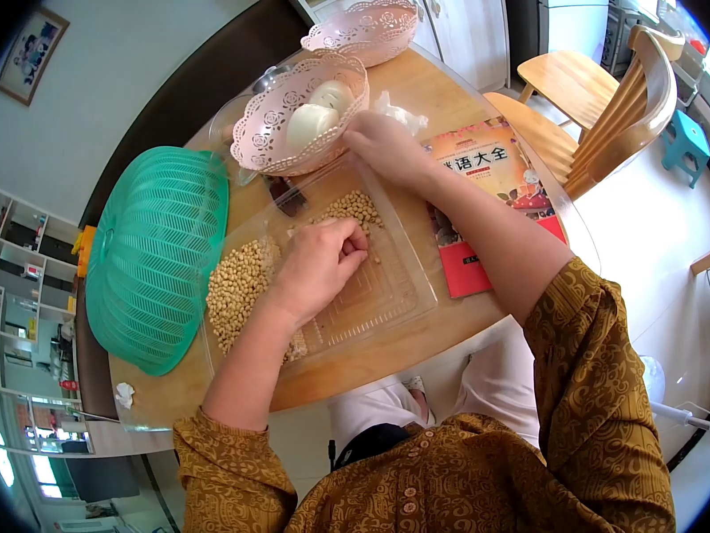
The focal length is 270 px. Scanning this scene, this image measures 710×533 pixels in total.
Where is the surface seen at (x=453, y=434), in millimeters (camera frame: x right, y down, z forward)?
(145, 250, 331)

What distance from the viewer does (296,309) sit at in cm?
25.1

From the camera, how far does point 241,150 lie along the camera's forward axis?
1.300 feet

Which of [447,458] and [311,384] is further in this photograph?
[311,384]

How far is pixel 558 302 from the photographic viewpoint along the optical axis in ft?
0.58

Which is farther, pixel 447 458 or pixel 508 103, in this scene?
pixel 508 103

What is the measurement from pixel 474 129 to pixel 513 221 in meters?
0.17

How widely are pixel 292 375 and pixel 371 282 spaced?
161 millimetres

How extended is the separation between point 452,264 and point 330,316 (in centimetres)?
15.7

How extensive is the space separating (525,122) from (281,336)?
0.84 metres

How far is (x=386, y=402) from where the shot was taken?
56.7cm

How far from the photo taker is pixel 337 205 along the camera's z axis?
0.36 meters

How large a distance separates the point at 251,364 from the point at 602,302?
326mm

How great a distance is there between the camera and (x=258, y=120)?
1.407ft

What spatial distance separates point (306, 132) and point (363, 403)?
1.725 feet

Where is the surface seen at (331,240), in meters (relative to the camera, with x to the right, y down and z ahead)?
(-0.023, -0.025, 0.266)

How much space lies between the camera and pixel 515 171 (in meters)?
0.27

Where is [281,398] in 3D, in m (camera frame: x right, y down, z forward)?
(-0.101, 0.181, 0.335)

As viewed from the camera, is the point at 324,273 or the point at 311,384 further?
the point at 311,384

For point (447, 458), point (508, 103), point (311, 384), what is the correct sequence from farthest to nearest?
1. point (508, 103)
2. point (311, 384)
3. point (447, 458)

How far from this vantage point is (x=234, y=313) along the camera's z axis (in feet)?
1.10

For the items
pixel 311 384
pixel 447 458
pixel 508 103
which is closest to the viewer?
pixel 447 458

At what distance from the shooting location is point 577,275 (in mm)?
172
